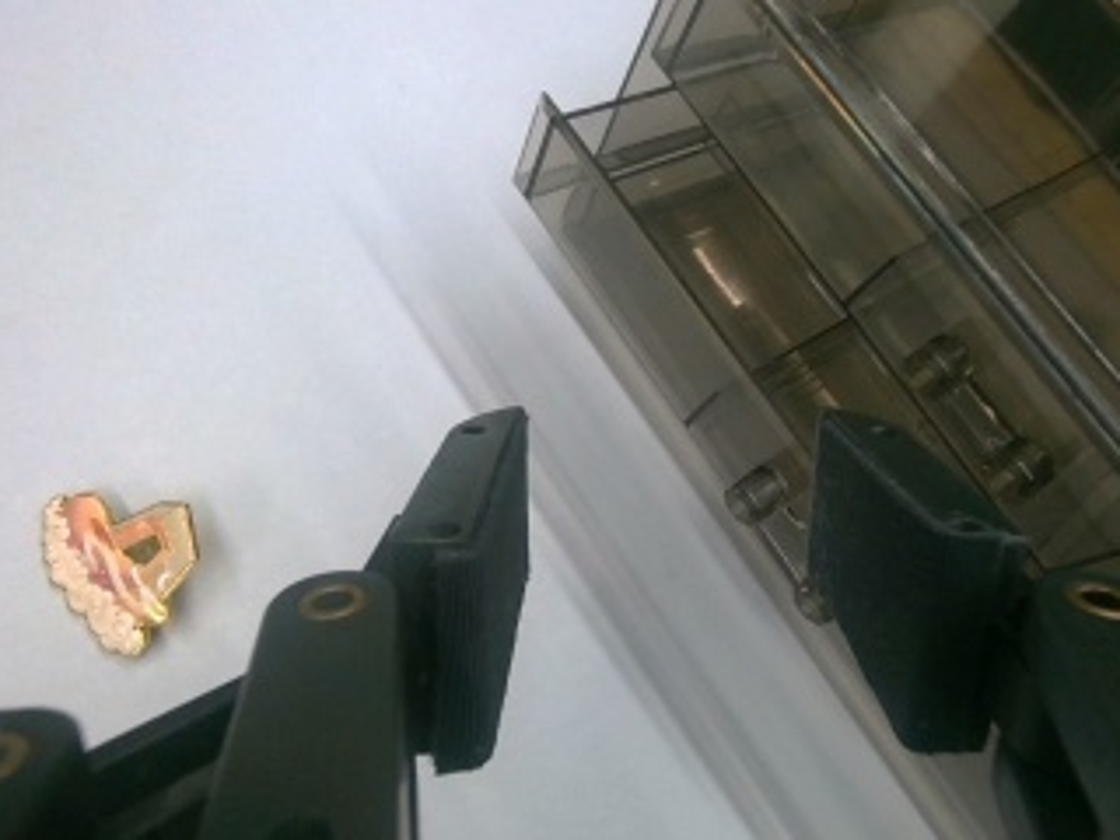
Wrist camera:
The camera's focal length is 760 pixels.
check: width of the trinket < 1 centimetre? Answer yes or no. No.
